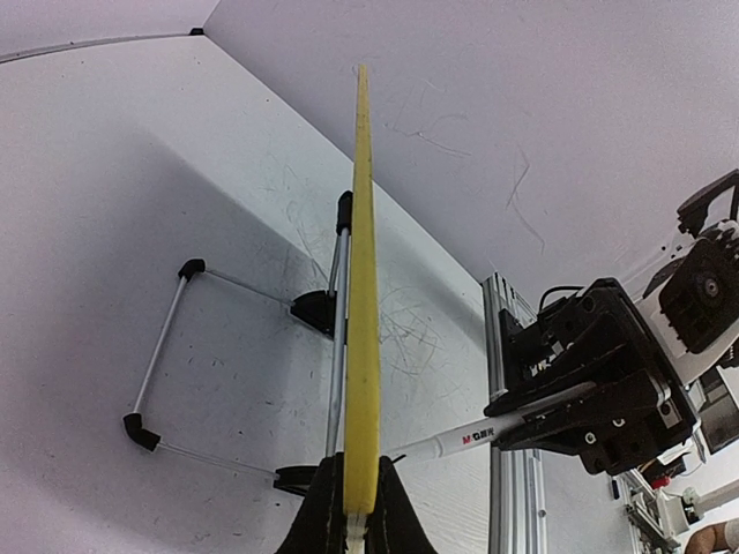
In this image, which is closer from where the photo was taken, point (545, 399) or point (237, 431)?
point (545, 399)

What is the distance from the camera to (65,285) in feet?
0.694

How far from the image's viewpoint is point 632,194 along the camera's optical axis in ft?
1.977

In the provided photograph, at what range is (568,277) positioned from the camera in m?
0.722

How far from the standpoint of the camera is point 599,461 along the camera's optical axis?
0.564 ft

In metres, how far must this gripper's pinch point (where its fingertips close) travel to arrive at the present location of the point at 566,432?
0.129

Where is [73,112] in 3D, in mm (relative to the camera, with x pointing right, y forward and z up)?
(-278, 291, 153)

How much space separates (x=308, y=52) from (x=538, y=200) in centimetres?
48.4

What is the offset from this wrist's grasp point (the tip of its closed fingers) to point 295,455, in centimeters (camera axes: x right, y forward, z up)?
(-4.7, 16.9, -8.3)

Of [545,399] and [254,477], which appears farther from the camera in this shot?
[254,477]

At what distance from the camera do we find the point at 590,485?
0.562 metres

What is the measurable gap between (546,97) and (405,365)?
1.603 ft

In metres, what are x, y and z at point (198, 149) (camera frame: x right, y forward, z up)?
(-0.178, 0.394, 0.132)

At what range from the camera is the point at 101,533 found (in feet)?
0.471

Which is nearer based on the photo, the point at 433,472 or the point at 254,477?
the point at 254,477

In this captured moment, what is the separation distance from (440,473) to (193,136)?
0.445 meters

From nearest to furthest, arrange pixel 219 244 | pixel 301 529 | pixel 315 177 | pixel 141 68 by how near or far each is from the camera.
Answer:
pixel 301 529, pixel 219 244, pixel 141 68, pixel 315 177

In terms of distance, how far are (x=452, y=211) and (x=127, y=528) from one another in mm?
673

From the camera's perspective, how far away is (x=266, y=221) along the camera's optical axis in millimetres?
403

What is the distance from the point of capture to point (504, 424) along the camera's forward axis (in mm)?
147

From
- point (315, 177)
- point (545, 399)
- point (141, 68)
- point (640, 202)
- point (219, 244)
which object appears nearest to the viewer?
point (545, 399)

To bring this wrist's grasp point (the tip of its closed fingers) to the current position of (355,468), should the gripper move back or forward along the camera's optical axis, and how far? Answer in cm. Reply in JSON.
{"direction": "back", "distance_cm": 3.3}

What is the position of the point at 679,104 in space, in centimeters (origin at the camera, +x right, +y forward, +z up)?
(56.8, 49.4, 29.4)

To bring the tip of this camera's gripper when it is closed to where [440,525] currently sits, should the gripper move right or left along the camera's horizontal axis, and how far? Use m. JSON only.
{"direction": "right", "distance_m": 0.074}

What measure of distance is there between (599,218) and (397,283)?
1.437 ft

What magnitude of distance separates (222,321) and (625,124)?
68.7 cm

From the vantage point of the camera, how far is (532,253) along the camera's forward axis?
0.713 metres
